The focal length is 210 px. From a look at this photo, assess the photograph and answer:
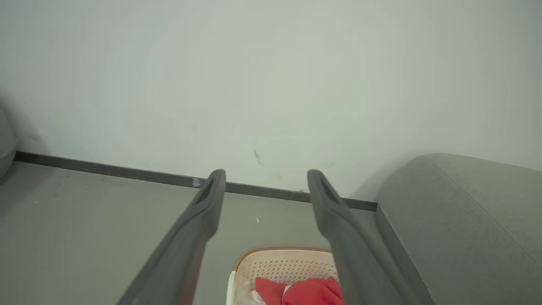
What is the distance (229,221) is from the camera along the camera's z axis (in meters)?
0.632

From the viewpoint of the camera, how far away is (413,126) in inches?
24.07

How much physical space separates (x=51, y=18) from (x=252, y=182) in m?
0.687

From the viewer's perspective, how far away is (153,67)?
51.6 centimetres

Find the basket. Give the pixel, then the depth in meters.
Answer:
(283, 263), 0.462 meters

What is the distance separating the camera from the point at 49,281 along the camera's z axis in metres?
0.393

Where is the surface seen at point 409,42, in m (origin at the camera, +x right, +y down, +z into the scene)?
(0.332, -0.249, 0.487)

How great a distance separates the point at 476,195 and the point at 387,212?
0.238 metres

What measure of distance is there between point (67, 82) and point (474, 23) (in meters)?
1.034

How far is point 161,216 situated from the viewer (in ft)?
1.937

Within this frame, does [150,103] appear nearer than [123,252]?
No

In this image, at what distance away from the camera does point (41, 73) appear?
512mm

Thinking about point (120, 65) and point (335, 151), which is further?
point (335, 151)

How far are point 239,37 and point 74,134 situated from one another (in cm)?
59.5

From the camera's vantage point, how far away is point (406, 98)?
1.851 ft

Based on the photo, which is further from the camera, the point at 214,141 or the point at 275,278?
the point at 214,141

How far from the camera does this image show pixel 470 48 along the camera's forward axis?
0.488 m

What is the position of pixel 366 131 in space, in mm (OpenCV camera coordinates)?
(290, -44, 625)
